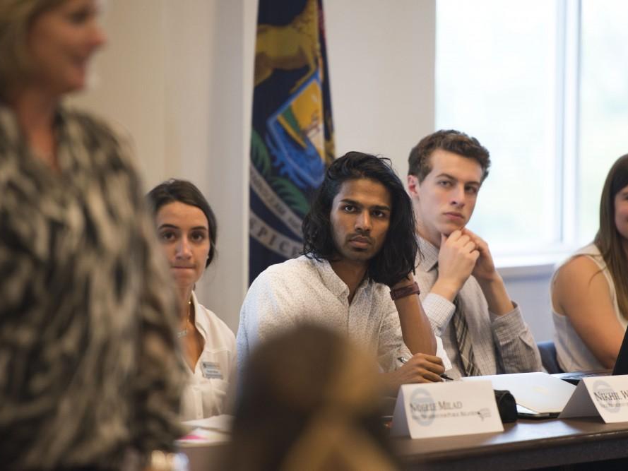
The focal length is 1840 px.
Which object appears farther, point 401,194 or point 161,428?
point 401,194

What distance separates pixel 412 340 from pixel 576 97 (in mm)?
6296

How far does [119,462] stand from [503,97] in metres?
9.55

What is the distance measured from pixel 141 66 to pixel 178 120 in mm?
1254

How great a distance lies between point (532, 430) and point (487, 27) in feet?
24.1

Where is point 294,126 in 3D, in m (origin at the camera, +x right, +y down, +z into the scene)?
(-0.08, -0.47, 7.86)

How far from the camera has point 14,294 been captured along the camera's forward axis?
1.83m

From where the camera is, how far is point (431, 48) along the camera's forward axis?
32.5 feet

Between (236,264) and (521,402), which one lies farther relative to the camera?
(236,264)

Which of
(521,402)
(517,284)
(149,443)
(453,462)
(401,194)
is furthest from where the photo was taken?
(517,284)

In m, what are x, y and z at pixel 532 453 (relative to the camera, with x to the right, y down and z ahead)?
(0.45, 0.45, 3.80)

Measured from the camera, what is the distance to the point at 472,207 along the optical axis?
6484 mm

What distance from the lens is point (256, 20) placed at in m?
8.29

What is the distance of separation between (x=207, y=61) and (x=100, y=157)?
6.54m

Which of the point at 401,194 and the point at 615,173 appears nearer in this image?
the point at 401,194

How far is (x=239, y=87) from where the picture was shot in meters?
8.59

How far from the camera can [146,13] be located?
23.7ft

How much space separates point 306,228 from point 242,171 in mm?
3297

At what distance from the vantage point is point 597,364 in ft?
20.2

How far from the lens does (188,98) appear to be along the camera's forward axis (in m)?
8.48

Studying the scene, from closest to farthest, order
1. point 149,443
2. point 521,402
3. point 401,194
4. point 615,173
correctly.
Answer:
point 149,443 < point 521,402 < point 401,194 < point 615,173

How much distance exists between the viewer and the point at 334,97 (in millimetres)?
9438

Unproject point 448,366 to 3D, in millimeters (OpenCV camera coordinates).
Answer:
(407, 396, 5563)
